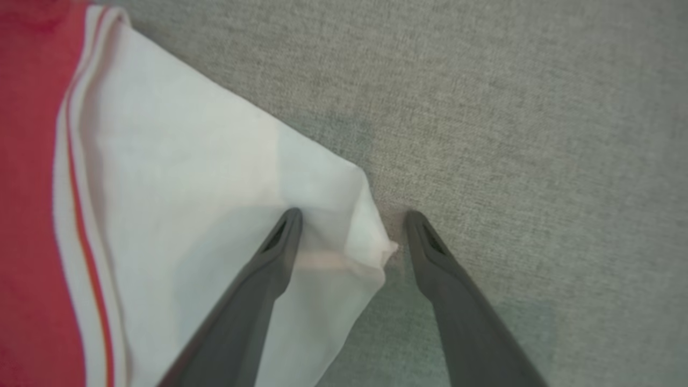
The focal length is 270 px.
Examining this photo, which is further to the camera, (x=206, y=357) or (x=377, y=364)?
(x=377, y=364)

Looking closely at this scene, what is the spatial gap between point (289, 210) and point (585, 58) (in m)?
0.123

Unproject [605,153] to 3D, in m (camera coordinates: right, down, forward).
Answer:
(0.100, -0.015, 0.097)

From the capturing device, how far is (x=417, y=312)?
101 millimetres

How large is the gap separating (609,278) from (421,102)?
104mm

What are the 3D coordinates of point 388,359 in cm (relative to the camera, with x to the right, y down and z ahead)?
(1.7, 6.5, 10.2)

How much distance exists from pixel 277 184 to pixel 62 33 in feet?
0.303

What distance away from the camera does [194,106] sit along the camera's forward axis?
0.303 feet

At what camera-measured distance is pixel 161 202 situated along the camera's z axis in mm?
97

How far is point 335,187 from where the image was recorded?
94 millimetres

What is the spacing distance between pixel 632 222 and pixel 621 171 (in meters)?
0.022

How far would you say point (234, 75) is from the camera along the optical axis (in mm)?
89

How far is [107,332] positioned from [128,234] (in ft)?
0.128

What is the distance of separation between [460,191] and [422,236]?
0.97 inches

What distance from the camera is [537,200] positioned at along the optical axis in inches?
3.84

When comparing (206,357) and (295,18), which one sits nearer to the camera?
(206,357)

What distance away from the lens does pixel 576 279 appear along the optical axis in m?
0.102

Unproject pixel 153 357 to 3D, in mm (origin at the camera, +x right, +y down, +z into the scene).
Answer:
(-73, 64, 99)

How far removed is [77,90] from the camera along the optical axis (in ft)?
0.288

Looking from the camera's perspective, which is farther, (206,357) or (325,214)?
(325,214)

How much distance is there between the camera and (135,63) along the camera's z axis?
9.1cm
